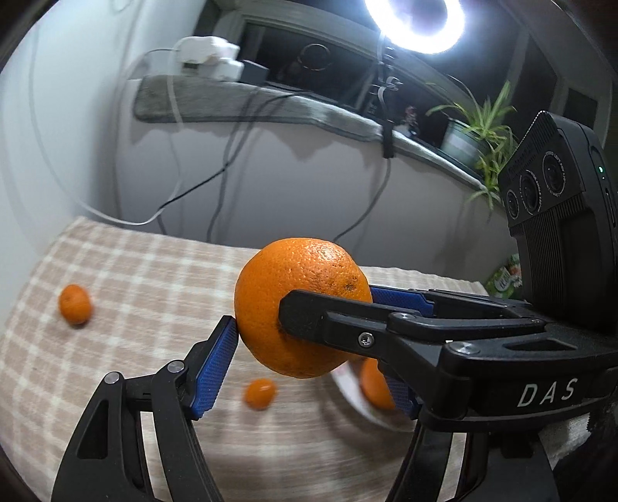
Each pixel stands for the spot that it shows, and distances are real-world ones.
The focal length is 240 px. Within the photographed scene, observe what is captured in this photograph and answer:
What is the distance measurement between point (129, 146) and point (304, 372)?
1.518 feet

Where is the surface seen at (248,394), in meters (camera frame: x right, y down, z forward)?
(-0.043, 0.107, 0.160)

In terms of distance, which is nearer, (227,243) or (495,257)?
(227,243)

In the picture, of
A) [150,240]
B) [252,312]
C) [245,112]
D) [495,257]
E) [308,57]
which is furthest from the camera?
[308,57]

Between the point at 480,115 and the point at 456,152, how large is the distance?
158 mm

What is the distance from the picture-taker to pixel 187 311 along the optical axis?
0.211 meters

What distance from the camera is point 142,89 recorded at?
24.6 centimetres

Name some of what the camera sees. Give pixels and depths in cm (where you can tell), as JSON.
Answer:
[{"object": "checked tablecloth", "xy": [154, 278], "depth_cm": 22.2}, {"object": "large orange", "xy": [291, 270], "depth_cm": 10.3}, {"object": "grey-covered ledge", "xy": [247, 100], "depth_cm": 30.4}, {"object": "ring light", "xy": [415, 23]}, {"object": "potted plant", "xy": [475, 135], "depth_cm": 41.4}]

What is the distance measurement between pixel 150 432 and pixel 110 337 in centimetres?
9.5

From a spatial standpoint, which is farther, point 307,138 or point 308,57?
point 308,57

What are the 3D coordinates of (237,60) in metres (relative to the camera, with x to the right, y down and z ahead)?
(-0.110, -0.321, 0.278)

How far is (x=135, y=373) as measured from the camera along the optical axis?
0.145 meters

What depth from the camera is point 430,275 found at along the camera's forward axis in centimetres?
41.1

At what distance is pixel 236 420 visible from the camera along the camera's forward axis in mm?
151

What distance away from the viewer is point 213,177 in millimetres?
393

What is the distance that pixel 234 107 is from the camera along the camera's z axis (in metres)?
0.308

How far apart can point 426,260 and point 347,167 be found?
0.371 meters

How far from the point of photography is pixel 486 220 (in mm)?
533
